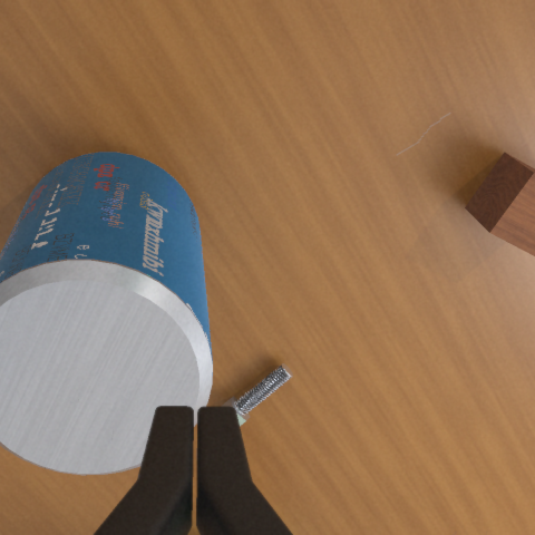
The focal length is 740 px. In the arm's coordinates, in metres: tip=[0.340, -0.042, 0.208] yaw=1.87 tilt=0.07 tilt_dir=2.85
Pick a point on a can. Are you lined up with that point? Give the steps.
Can: at (90, 318)
Spot straight below the gripper: (182, 151)
Offset right in the image ≈ -0.027 m
Offset up in the image ≈ -0.015 m
Image right, in the arm's axes = (cos(yaw), sin(yaw)) = (cos(1.87), sin(1.87)) = (-0.295, 0.956)
Image up, in the arm's axes = (-sin(yaw), cos(yaw)) = (-0.956, -0.295)
Move = offset right · image right + offset up · image up = -0.027 · (-0.295, 0.956) + (-0.015) · (-0.956, -0.295) = (0.022, -0.021) m
Goal = tip + move = (0.340, -0.042) + (0.022, -0.021) = (0.362, -0.063) m
Distance to move = √(0.022² + (-0.021)²) = 0.030 m
Lined up (within 0.02 m)? 0.030 ≥ 0.02, so no
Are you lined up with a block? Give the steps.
Block: at (525, 206)
Spot straight below the gripper: (182, 151)
Offset right in the image ≈ 0.131 m
Offset up in the image ≈ -0.013 m
Image right, in the arm's axes = (cos(yaw), sin(yaw)) = (cos(1.87), sin(1.87)) = (-0.295, 0.956)
Image up, in the arm's axes = (-sin(yaw), cos(yaw)) = (-0.956, -0.295)
Move = offset right · image right + offset up · image up = 0.131 · (-0.295, 0.956) + (-0.013) · (-0.956, -0.295) = (-0.026, 0.129) m
Goal = tip + move = (0.340, -0.042) + (-0.026, 0.129) = (0.314, 0.087) m
Distance to move = √((-0.026)² + 0.129²) = 0.132 m
Lined up (within 0.02 m)? 0.132 ≥ 0.02, so no
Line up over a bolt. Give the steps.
Bolt: at (259, 392)
Spot straight below the gripper: (182, 151)
Offset right in the image ≈ 0.035 m
Offset up in the image ≈ -0.110 m
Image right, in the arm's axes = (cos(yaw), sin(yaw)) = (cos(1.87), sin(1.87)) = (-0.295, 0.956)
Image up, in the arm's axes = (-sin(yaw), cos(yaw)) = (-0.956, -0.295)
Move = offset right · image right + offset up · image up = 0.035 · (-0.295, 0.956) + (-0.110) · (-0.956, -0.295) = (0.095, 0.066) m
Goal = tip + move = (0.340, -0.042) + (0.095, 0.066) = (0.435, 0.024) m
Distance to move = √(0.095² + 0.066²) = 0.116 m
Lined up already (within 0.02 m)? 0.116 ≥ 0.02, so no
